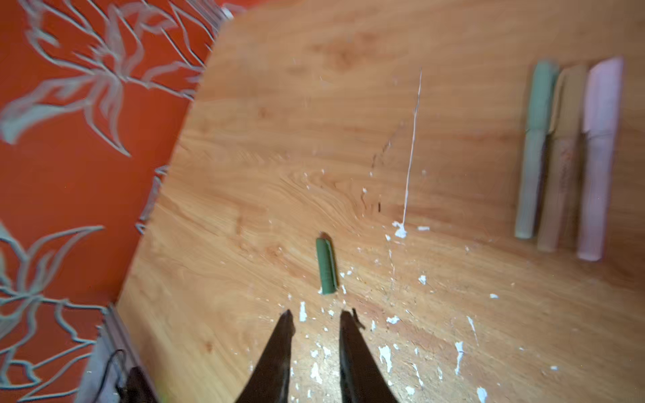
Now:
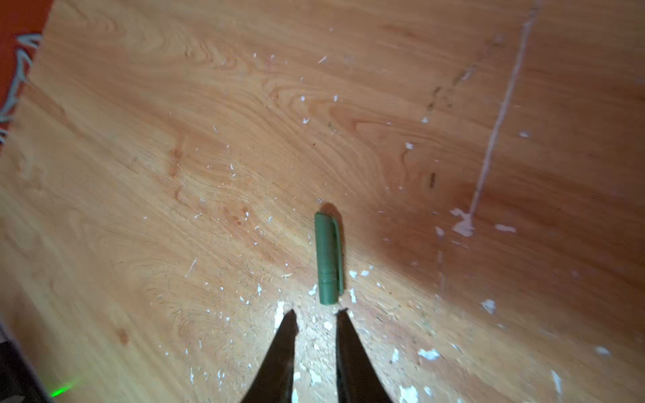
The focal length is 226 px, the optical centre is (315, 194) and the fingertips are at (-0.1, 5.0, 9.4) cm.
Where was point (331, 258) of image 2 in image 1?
[327, 264]
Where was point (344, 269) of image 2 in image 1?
[336, 272]
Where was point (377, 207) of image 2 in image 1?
[351, 230]
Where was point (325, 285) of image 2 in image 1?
[324, 282]
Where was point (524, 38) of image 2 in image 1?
[414, 120]
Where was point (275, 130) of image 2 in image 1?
[292, 195]
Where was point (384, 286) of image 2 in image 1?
[361, 279]
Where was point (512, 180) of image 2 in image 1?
[422, 198]
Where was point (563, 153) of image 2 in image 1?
[445, 178]
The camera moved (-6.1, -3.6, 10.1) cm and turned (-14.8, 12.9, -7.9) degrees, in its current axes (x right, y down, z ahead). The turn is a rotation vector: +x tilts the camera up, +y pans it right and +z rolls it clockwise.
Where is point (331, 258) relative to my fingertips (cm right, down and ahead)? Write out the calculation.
Match in image 1: (327, 264)
Lens distortion: small
Corrected for the turn = (327, 264) rotated by (14.8, -12.9, 7.9) degrees = (271, 202)
Parallax in x = 271 - 331 = -60 px
Pixels from centre = 271 - 315 = -44 px
Depth = (focal length * move right - pixels from centre * move ahead) / parallax = (226 * (-6.1) - (-44) * 10.1) / (-60) = (-1378.6 - (-444.4)) / (-60) = -934.2 / (-60) = 15.6 cm
Right of the camera ≈ 1.1 cm
Down from the camera ≈ 4.1 cm
Offset = (right, down, depth) - fingertips = (1.1, 4.1, 15.6) - (-0.1, 5.0, 9.4) = (1.2, -0.9, 6.2) cm
Between the fingers? no
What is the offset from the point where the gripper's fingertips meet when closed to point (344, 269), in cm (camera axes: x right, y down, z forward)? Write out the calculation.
Match in image 1: (336, 272)
Lens distortion: small
Corrected for the turn = (336, 272) rotated by (14.8, -12.9, 7.9) degrees = (278, 210)
Parallax in x = 278 - 344 = -66 px
Pixels from centre = 278 - 315 = -37 px
Depth = (focal length * move right - pixels from centre * move ahead) / parallax = (226 * (-6.1) - (-37) * 10.1) / (-66) = (-1378.6 - (-373.7)) / (-66) = -1004.9 / (-66) = 15.2 cm
Right of the camera ≈ 2.0 cm
Down from the camera ≈ 4.8 cm
Offset = (right, down, depth) - fingertips = (2.0, 4.8, 15.2) - (-0.1, 5.0, 9.4) = (2.1, -0.2, 5.8) cm
Between the fingers? no
